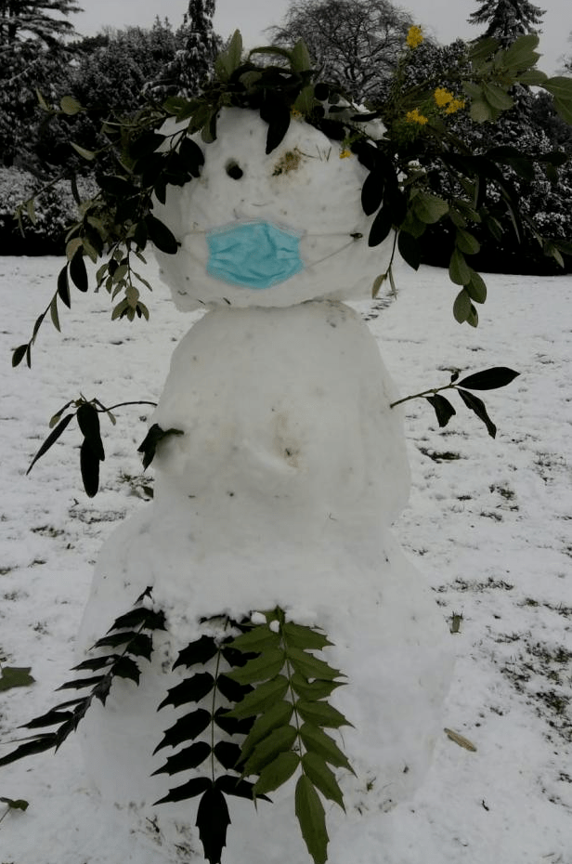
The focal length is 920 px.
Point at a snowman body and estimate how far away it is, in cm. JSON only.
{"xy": [274, 500], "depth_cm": 173.6}
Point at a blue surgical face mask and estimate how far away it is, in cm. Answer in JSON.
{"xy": [253, 254], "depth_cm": 161.9}
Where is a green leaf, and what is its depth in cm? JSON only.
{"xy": [261, 698], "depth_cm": 148.8}
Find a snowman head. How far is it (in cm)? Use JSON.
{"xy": [266, 215], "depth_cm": 160.2}
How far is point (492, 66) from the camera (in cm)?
145.1
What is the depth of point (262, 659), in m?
1.540
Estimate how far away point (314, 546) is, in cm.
178.8
